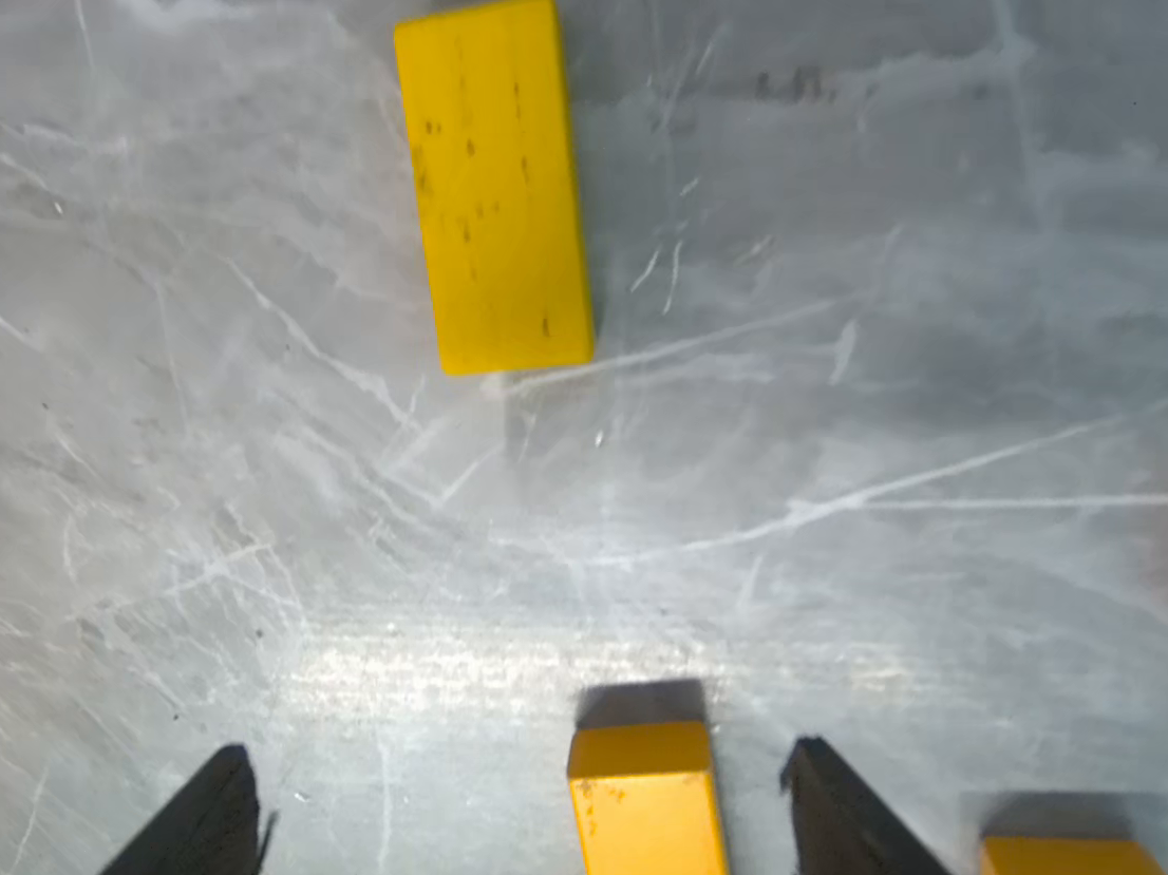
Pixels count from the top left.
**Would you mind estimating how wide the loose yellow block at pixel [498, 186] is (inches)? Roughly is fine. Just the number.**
1

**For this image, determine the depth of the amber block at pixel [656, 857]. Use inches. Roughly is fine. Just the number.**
6

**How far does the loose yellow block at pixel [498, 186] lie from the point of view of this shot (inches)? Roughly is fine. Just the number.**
5

